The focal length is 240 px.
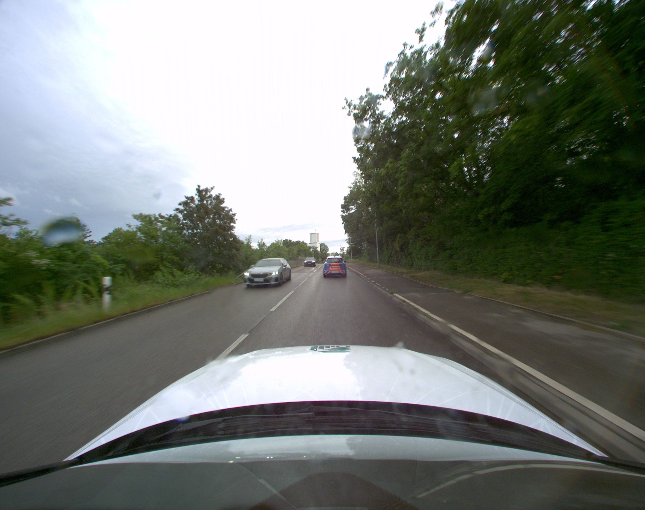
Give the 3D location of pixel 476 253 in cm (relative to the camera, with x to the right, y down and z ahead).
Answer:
(652, 1, 1055)

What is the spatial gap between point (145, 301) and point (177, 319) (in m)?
2.17

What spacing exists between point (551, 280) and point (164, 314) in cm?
1141

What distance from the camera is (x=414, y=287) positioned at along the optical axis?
10.4 metres

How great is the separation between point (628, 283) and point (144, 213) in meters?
19.6

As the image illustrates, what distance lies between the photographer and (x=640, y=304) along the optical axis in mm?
5006

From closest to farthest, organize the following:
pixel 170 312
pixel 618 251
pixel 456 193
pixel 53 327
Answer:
pixel 53 327
pixel 618 251
pixel 170 312
pixel 456 193

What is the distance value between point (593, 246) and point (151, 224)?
751 inches

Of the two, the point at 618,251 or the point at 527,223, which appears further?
the point at 527,223

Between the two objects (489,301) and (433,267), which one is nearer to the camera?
(489,301)

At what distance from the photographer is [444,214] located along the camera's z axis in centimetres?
1403

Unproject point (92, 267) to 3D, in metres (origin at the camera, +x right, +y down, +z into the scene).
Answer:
(-9.89, 0.59, 10.17)

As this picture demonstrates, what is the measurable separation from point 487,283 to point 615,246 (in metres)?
3.77

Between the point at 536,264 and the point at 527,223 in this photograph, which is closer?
the point at 536,264

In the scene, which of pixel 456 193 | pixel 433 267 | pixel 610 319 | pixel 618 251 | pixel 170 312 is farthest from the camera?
pixel 433 267

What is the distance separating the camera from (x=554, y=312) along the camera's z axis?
500 cm

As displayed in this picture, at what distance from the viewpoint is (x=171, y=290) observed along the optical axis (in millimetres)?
9264

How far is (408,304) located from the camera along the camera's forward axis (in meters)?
6.98

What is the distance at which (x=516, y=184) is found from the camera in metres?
9.40

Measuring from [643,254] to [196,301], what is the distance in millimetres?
12096

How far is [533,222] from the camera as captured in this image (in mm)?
9718

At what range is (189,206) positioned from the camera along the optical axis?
16.1 metres

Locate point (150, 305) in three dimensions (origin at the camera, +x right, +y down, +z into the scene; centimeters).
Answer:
(-549, 159, 750)
